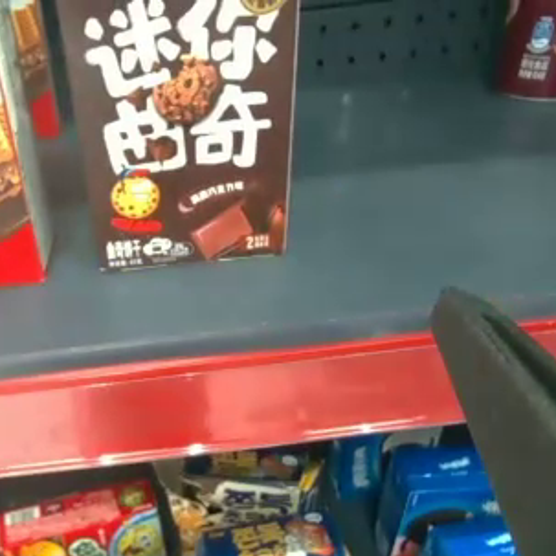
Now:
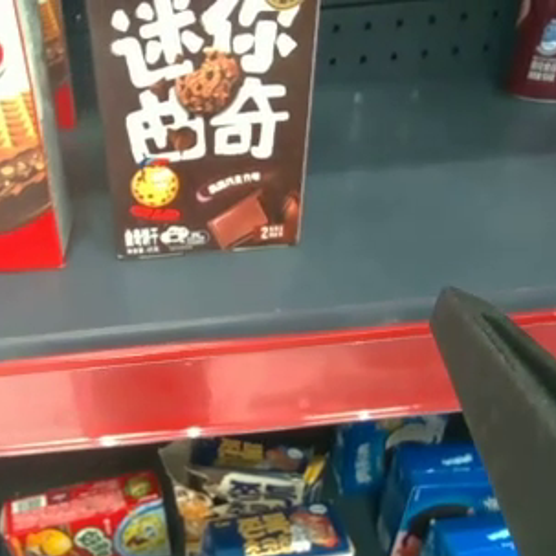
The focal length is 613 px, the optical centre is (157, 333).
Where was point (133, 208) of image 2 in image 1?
[113, 220]
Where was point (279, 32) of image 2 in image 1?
[259, 37]
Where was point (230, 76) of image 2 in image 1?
[209, 83]
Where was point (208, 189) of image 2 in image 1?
[190, 200]
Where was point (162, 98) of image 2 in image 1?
[139, 107]
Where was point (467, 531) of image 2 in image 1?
[465, 537]
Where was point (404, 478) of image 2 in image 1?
[401, 482]
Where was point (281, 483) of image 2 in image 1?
[276, 491]
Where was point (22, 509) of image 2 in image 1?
[16, 520]
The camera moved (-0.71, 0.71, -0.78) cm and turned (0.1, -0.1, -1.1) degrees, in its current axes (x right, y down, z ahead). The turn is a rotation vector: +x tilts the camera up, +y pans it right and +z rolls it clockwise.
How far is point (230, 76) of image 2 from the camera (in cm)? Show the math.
Same point in image 1: (209, 83)
Lens distortion: small
With the camera's turn undone = (209, 83) rotated by (-0.1, 0.1, 1.1) degrees = (215, 85)
Shift in x = 215 − 230 = -15 px
Pixels from centre = 215 − 157 = 58 px
Depth = (focal length × move right − pixels from centre × move ahead) / shift = (613 × (-0.71) − 58 × (-0.78)) / (-15) = (-435.23 − (-45.24)) / (-15) = -389.99 / (-15) = 26.0 cm
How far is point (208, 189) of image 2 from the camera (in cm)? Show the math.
Same point in image 1: (190, 200)
Lens distortion: small
With the camera's turn undone = (190, 200) rotated by (-0.1, 0.1, 1.1) degrees = (194, 202)
Shift in x = 194 − 208 = -14 px
Pixels from centre = 194 − 157 = 37 px
Depth = (focal length × move right − pixels from centre × move ahead) / shift = (613 × (-0.71) − 37 × (-0.78)) / (-14) = (-435.23 − (-28.86)) / (-14) = -406.37 / (-14) = 29.0 cm
